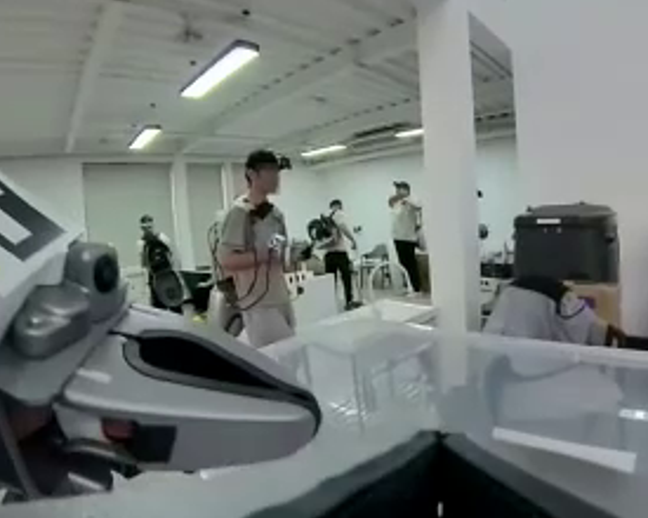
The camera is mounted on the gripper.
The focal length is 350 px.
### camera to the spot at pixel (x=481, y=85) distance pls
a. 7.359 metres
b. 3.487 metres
b.

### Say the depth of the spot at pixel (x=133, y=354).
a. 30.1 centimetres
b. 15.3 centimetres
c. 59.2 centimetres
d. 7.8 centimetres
b.

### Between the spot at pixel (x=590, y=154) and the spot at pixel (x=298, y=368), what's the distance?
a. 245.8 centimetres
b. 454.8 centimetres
a.

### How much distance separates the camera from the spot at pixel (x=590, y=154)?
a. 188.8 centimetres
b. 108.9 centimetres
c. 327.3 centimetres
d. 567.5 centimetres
a.

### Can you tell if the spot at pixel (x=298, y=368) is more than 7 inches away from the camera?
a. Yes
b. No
a.

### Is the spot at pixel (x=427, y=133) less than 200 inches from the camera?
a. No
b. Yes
b.

